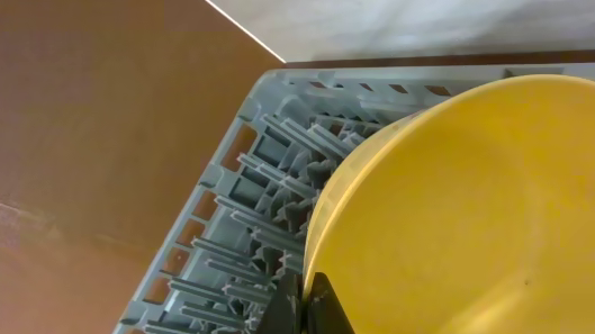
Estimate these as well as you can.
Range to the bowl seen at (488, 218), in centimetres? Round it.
14 cm
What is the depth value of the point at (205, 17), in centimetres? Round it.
59 cm
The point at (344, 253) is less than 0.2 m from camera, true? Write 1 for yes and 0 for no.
1
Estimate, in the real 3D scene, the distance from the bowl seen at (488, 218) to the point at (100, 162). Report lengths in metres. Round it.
0.56 m
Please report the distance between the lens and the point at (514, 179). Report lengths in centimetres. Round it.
13 cm
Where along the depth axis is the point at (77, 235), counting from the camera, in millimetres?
563 mm
